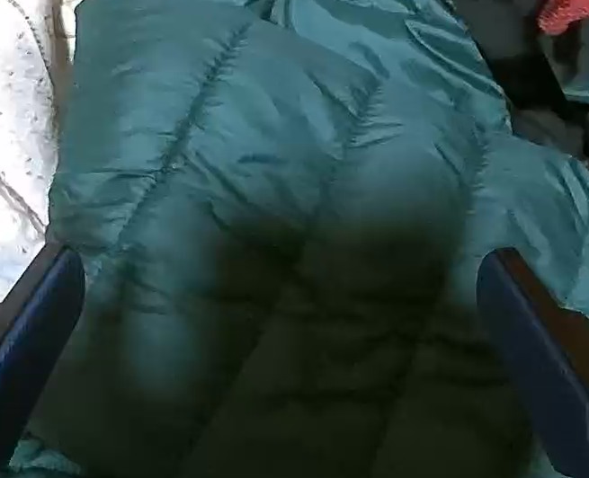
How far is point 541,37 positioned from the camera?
0.190 metres

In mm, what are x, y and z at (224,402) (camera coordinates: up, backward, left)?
(-49, -157, 20)

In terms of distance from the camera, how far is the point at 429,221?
18.5 centimetres

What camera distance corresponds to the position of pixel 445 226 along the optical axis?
0.186m

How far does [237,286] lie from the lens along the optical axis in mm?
171

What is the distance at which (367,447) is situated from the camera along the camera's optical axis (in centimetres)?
15.9

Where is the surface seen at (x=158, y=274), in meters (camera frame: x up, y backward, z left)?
(-0.012, -0.166, 0.041)

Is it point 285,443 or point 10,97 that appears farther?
point 10,97

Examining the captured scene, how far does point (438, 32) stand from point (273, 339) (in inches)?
5.30

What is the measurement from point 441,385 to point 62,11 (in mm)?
216

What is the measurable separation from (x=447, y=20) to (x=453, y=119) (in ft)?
0.132

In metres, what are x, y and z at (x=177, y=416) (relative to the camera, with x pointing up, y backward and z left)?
(-0.052, -0.152, 0.033)

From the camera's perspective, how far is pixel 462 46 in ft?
0.679

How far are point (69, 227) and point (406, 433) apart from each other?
119 millimetres

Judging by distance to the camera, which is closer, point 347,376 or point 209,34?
point 347,376

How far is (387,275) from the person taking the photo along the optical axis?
177 mm

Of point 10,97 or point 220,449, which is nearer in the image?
point 220,449

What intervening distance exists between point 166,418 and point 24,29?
6.21 inches

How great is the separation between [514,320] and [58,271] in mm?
87

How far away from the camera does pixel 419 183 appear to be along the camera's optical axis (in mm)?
192

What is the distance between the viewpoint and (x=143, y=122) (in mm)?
188
